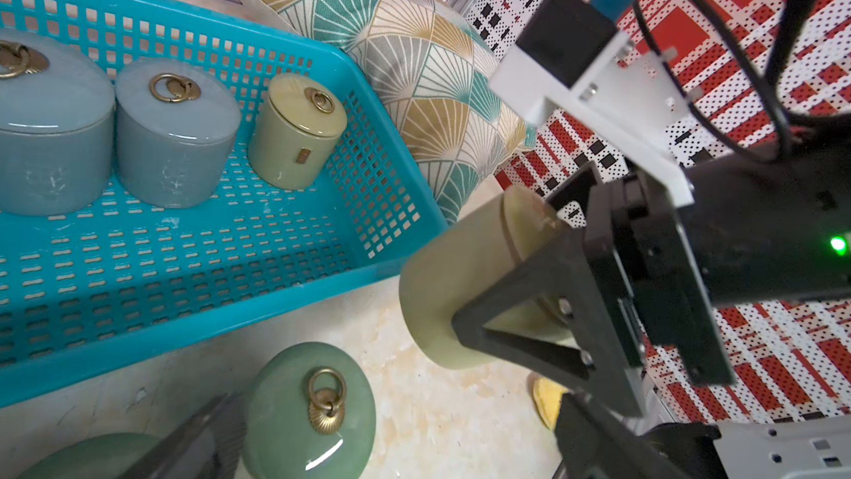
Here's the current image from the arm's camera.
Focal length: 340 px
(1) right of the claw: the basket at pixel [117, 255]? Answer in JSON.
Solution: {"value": false}
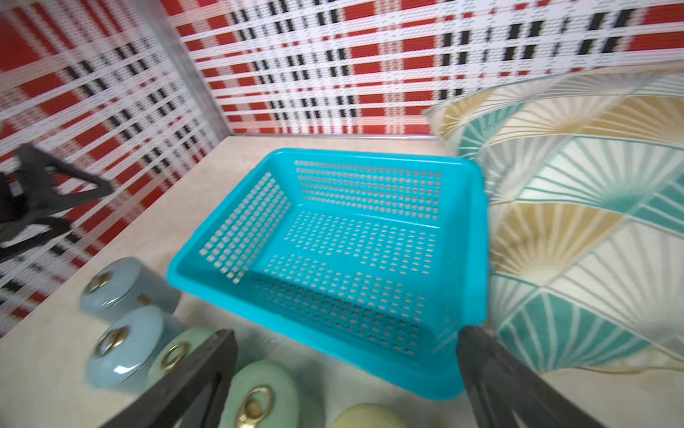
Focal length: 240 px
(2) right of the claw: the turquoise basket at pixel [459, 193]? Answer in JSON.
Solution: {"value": true}
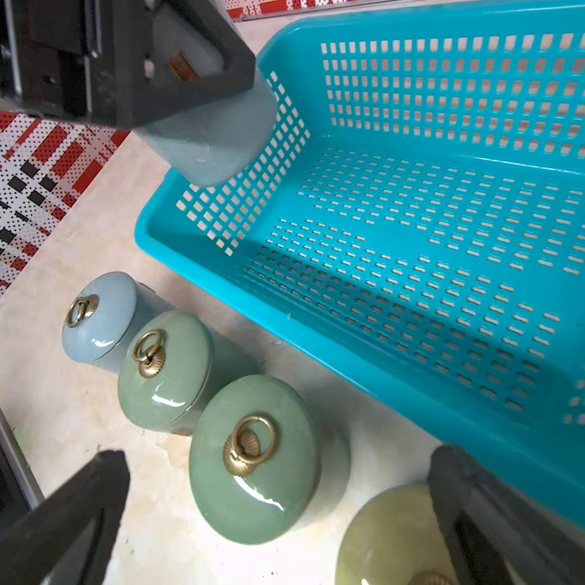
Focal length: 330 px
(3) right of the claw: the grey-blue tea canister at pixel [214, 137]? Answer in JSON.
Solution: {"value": false}
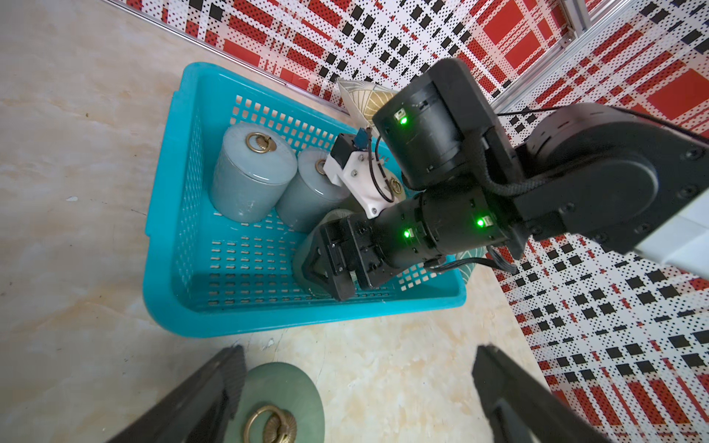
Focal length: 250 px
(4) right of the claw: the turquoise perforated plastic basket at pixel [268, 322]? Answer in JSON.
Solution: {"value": false}
